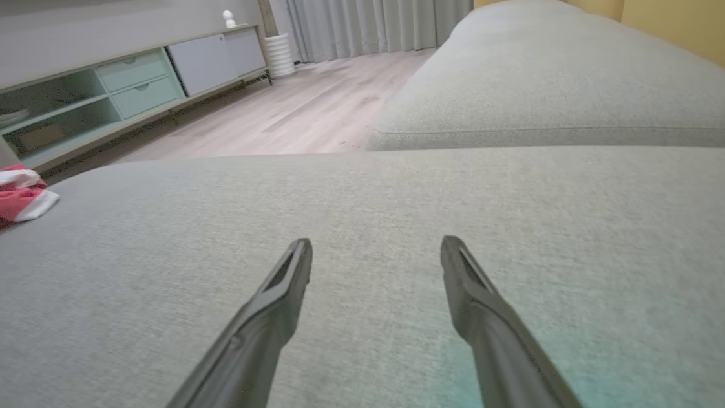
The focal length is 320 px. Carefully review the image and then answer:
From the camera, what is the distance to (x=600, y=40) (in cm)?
60.6

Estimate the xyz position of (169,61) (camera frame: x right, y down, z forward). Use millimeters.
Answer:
(-1199, -883, 2030)

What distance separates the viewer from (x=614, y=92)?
1.304 ft

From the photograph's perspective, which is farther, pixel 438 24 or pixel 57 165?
pixel 438 24

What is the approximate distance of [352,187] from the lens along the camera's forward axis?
0.795ft

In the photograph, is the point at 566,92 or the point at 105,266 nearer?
the point at 105,266

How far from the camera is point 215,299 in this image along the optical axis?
0.523 ft

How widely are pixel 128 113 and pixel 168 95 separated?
0.28 m

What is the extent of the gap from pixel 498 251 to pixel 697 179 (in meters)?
0.15

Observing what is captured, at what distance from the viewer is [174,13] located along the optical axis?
239.9 cm

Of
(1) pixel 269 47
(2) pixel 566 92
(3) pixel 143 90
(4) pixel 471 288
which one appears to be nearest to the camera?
(4) pixel 471 288

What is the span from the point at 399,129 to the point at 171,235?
1.125 feet

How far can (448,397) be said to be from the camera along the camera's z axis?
0.10 metres

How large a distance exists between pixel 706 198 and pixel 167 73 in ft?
8.07

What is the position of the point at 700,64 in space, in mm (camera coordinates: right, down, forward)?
(512, -213, 453)

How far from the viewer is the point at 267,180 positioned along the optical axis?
0.944 ft

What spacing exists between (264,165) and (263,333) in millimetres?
283

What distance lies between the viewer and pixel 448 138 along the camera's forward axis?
0.44 meters

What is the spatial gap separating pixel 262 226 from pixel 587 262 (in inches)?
7.19

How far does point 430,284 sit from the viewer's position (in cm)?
14.1

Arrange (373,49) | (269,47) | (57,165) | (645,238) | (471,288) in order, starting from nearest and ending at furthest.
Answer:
1. (471,288)
2. (645,238)
3. (57,165)
4. (269,47)
5. (373,49)

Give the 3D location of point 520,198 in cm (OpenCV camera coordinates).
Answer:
(9.5, -0.3, 19.0)

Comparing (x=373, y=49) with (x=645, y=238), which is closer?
(x=645, y=238)
